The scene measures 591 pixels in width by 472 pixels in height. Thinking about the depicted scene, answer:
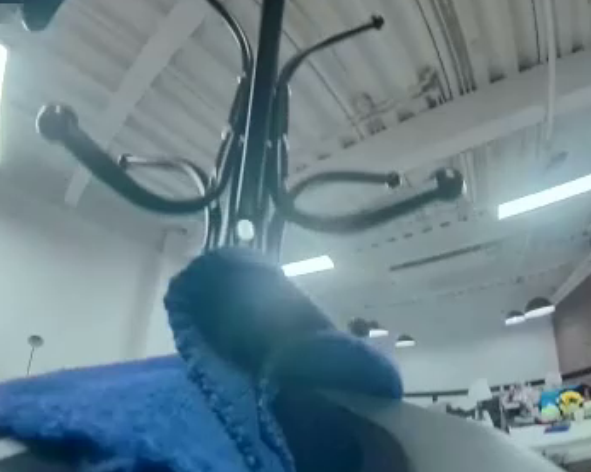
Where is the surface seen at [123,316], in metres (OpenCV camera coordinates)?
(-2.061, 0.976, 2.611)

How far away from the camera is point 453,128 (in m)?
1.64

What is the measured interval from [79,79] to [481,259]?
16.873 ft

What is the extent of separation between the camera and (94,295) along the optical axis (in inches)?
94.22

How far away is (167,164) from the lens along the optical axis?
0.806ft

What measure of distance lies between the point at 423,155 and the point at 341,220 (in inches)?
77.84

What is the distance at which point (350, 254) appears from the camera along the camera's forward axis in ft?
13.53

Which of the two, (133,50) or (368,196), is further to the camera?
(368,196)

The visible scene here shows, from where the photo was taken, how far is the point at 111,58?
4.376 feet

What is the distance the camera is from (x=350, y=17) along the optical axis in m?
1.27

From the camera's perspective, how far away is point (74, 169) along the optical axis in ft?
7.40

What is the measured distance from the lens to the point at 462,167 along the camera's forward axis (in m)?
2.32

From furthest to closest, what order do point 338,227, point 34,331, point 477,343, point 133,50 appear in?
point 477,343 > point 34,331 > point 133,50 > point 338,227

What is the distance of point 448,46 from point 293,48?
1.02m

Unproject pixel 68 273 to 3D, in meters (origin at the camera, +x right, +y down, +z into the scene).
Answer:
(-2.518, 0.415, 2.215)

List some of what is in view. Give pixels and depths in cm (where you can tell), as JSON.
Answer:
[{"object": "pole", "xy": [264, 36], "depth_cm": 13.9}, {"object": "cloth", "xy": [169, 435]}]

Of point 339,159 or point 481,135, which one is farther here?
point 339,159

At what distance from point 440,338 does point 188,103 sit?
23.034ft
